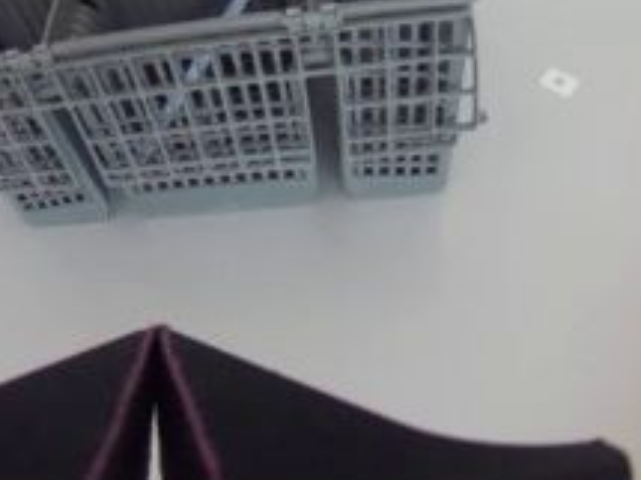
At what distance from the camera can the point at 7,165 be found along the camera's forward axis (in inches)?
10.36

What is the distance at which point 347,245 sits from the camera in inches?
12.01

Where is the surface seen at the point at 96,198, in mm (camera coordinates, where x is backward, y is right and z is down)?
(-302, -103, -19)

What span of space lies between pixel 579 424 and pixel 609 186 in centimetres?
11.6

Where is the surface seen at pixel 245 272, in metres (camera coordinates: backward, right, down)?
(-0.302, -0.033, 0.015)

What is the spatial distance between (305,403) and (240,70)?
0.597 ft

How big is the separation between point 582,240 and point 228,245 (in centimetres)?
16.4

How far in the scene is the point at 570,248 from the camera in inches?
11.61

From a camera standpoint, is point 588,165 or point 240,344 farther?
point 588,165

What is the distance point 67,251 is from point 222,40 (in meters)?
0.141

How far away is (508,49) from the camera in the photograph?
356mm

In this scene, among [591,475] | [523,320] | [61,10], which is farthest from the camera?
[523,320]

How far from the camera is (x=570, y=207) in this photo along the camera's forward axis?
30.5 cm

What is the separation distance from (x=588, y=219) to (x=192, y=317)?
0.613 ft

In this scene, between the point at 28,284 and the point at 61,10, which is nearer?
the point at 61,10

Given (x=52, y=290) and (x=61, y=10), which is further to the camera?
(x=52, y=290)

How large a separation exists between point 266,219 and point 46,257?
11.0 centimetres

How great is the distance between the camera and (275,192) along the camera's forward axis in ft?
1.019

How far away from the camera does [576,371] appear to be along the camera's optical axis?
267 millimetres

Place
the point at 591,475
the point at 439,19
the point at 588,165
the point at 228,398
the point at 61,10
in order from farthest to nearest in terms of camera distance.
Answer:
the point at 588,165 → the point at 61,10 → the point at 439,19 → the point at 228,398 → the point at 591,475

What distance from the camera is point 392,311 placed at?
28.8cm

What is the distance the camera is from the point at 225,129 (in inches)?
10.35

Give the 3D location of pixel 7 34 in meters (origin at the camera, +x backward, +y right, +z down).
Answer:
(-0.291, -0.149, -0.099)
